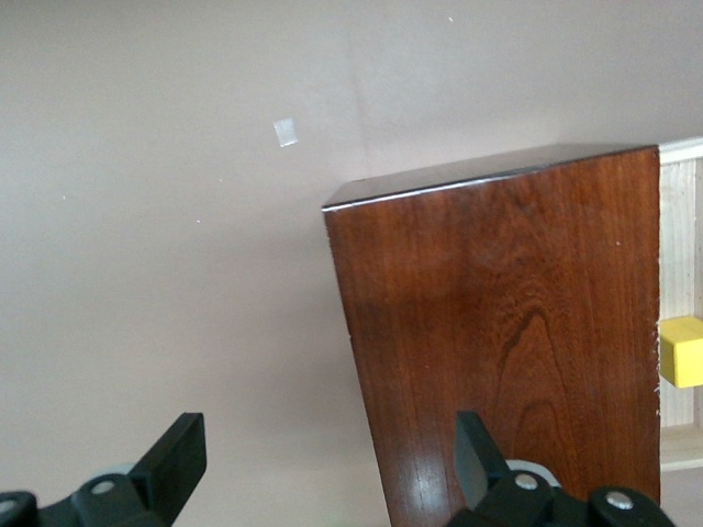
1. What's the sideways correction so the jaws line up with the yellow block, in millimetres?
325 mm to the right.
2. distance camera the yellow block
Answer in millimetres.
Approx. 405 mm.
